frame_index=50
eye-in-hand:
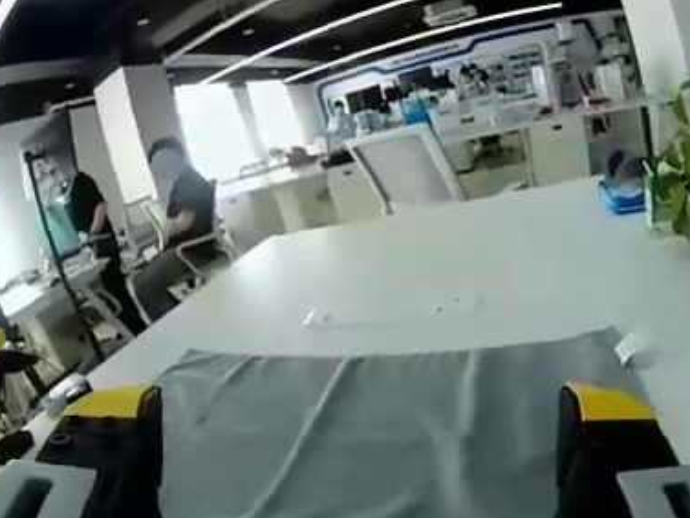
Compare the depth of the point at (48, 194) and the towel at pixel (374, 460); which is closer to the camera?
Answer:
The towel at pixel (374, 460) is closer.
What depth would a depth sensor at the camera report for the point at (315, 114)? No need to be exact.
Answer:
Around 6.3m.
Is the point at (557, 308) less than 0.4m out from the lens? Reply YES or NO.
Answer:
NO
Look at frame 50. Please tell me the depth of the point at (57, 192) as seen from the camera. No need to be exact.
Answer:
That's 1.6m.
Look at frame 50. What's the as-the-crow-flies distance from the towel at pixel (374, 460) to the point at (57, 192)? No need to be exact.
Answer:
Approximately 2.1m.
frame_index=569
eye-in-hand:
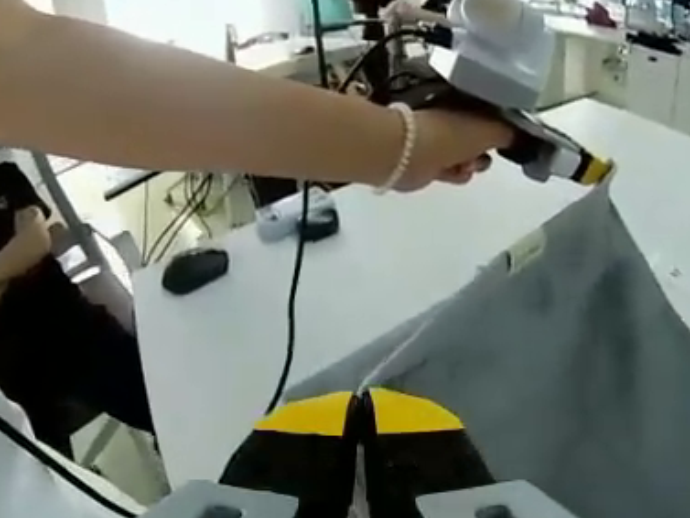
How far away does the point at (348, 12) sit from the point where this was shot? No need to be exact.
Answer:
That's 1.5m.
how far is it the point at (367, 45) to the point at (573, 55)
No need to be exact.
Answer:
About 2.3m apart.
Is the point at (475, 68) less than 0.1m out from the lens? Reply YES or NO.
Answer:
NO
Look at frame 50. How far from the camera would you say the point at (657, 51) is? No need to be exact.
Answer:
Close to 2.1m.
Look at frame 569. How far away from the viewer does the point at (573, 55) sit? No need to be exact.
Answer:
2.8m from the camera.
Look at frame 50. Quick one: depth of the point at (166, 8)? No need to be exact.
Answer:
3.2m or so.
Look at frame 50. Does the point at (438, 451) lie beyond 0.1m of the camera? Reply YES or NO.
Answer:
YES
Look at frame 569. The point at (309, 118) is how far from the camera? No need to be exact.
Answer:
The point at (309, 118) sits about 0.2m away.
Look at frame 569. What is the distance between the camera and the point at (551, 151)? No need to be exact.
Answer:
The camera is 0.2m from the point at (551, 151).
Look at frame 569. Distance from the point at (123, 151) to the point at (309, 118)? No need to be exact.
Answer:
It comes to 0.1m.
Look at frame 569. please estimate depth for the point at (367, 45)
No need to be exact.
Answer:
Depth: 2.0m.
